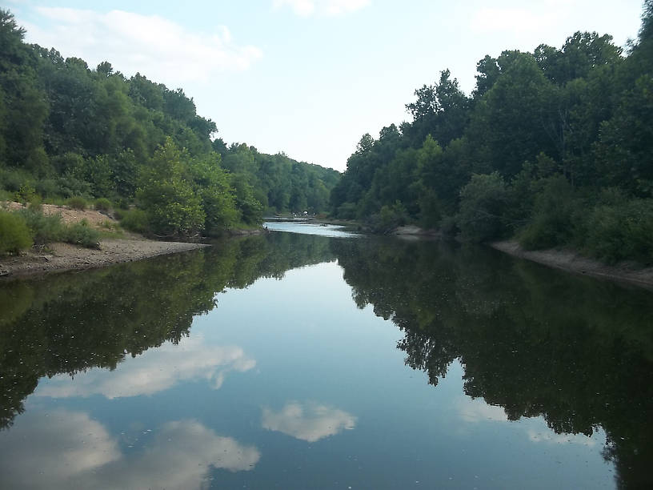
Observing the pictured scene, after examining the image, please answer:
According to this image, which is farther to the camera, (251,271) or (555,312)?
(251,271)

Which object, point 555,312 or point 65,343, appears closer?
point 65,343

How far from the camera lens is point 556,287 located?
2272cm

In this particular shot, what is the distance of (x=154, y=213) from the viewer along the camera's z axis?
145 ft

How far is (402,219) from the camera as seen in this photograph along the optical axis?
77.3 metres

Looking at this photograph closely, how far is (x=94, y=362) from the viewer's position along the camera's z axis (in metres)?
11.1

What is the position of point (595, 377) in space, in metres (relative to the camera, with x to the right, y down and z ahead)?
(5.76, 2.83, 10.70)

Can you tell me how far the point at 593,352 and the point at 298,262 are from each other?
23298 mm

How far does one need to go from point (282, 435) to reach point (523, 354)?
7.18m

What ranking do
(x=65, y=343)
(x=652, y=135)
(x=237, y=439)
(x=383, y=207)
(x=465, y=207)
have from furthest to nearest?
(x=383, y=207)
(x=465, y=207)
(x=652, y=135)
(x=65, y=343)
(x=237, y=439)

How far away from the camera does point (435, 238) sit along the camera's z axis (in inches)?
2598

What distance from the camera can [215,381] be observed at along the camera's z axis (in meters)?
10.3

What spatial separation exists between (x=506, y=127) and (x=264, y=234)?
31.8 metres

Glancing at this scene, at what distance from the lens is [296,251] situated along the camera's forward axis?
41562mm

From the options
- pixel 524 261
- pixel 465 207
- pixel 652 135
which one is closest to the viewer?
pixel 652 135

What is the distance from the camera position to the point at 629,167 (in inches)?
1153

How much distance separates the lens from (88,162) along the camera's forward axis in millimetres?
54250

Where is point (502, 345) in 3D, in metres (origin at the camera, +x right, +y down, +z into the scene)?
(4.62, 2.64, 13.15)

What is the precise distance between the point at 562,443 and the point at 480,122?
5826 cm

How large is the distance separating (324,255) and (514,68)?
29.7 m

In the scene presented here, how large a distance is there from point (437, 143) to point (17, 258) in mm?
65671

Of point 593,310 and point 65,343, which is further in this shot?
point 593,310

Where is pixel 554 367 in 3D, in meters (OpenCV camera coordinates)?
(5.15, 2.77, 11.27)
